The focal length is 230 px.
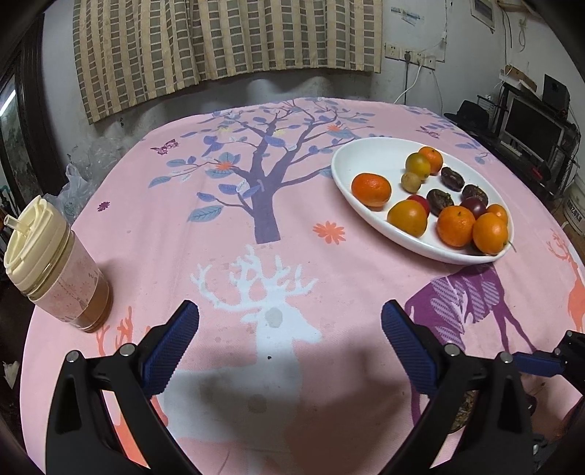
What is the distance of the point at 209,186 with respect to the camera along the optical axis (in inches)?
11.23

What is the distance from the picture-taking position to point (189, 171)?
0.317m

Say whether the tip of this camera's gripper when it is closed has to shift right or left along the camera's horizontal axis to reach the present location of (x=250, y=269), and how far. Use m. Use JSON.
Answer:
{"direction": "left", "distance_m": 0.034}

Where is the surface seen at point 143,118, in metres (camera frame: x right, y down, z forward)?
(-0.718, -0.603, 0.813)

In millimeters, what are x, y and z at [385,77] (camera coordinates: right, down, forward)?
(491, -833, 844)

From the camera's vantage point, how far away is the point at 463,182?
250 millimetres

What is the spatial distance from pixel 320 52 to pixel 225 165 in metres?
0.837

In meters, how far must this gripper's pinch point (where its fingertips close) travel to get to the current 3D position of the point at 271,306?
0.045

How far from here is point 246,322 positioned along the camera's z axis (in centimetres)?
16.1

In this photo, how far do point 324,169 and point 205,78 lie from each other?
2.581 ft

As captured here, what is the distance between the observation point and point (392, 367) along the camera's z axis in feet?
0.426

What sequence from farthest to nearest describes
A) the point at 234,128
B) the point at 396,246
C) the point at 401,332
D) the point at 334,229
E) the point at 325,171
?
the point at 234,128
the point at 325,171
the point at 334,229
the point at 396,246
the point at 401,332

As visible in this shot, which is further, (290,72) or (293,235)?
(290,72)

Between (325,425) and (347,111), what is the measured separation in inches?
24.32

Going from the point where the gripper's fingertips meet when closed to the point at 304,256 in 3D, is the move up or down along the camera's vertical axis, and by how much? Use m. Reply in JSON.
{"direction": "up", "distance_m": 0.021}

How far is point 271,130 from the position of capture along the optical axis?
0.405 metres

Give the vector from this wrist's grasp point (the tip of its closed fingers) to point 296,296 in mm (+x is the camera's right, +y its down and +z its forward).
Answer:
(6, 9, 44)

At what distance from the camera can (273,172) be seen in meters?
0.298

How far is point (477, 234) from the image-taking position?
15.1 cm

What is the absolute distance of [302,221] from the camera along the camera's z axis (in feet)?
0.753

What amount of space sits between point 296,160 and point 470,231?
25.3 centimetres

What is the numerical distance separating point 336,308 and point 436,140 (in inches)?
18.84

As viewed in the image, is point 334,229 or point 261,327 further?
point 334,229

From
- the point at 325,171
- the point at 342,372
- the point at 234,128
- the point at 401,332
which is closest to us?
the point at 401,332

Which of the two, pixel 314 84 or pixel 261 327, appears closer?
pixel 261 327

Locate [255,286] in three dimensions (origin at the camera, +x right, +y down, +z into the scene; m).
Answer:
(-0.028, 0.038, 0.182)

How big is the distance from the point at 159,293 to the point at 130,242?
0.308 feet
